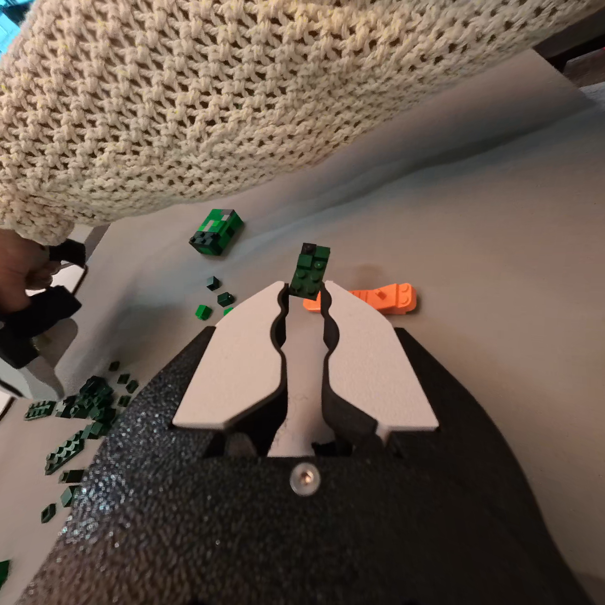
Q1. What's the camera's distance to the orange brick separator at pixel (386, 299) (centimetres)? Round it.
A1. 15 centimeters or so.

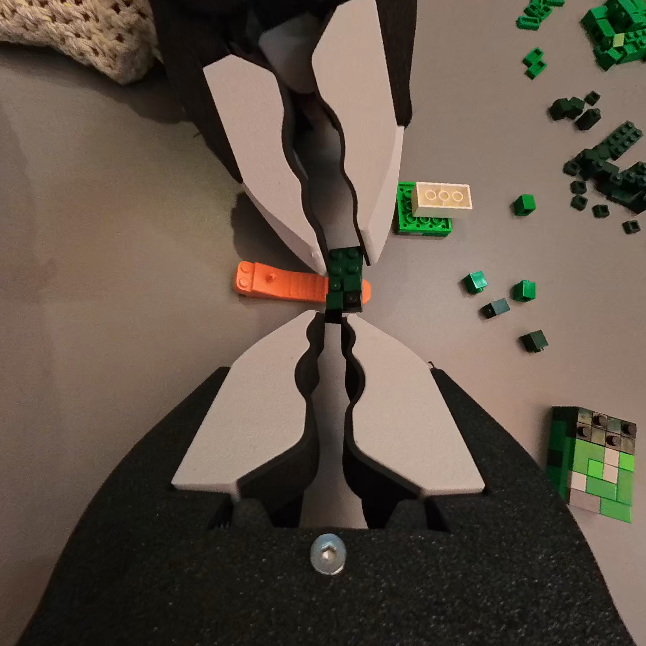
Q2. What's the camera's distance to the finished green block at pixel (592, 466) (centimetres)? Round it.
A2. 15 centimeters or so.

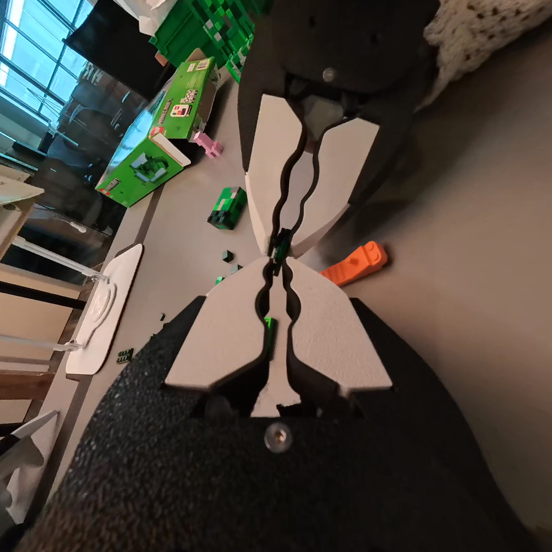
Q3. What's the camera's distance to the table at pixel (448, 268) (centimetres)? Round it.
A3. 13 centimeters or so.

